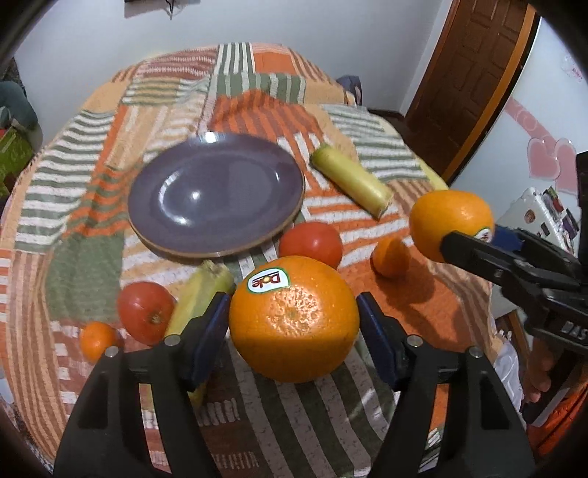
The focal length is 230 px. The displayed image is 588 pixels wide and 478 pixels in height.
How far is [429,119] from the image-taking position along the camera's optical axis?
1.548 m

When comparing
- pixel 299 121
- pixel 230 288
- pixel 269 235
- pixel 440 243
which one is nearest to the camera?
pixel 440 243

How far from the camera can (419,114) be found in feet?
5.399

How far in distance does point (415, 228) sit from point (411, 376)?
9.4cm

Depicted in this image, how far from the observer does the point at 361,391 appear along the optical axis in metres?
0.116

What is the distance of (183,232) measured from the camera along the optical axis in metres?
0.184

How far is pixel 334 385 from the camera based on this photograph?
11.9cm

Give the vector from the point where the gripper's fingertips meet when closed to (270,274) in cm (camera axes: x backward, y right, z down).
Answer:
(2.6, -1.1, -1.7)

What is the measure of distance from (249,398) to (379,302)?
0.125 m

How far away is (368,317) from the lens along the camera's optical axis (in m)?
0.095

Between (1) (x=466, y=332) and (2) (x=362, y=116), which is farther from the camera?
(2) (x=362, y=116)

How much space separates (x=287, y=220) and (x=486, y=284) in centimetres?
26.2

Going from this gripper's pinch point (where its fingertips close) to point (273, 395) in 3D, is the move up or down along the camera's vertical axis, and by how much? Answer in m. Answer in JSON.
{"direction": "down", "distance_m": 0.065}

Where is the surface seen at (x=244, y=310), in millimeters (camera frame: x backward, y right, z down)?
(-95, -22, 33)

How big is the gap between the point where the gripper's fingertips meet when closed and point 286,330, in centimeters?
4.4

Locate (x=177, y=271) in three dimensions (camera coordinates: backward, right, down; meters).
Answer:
(-0.168, -0.097, 0.028)

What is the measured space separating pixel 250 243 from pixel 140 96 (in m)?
0.422

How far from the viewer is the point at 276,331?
0.087m

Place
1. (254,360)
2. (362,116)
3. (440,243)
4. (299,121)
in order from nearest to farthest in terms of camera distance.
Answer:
(254,360) < (440,243) < (299,121) < (362,116)

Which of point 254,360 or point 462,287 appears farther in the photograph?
point 462,287

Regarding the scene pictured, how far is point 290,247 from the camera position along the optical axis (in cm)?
16.4

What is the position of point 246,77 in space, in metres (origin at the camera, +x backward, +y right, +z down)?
(-0.404, -0.108, -0.355)

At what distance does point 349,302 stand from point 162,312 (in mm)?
118

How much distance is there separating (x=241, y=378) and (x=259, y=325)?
0.225ft

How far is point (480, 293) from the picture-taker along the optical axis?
0.640 feet

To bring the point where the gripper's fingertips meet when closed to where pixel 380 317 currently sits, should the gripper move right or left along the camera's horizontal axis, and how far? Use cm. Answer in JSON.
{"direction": "right", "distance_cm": 3.8}

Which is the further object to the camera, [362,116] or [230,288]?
[362,116]
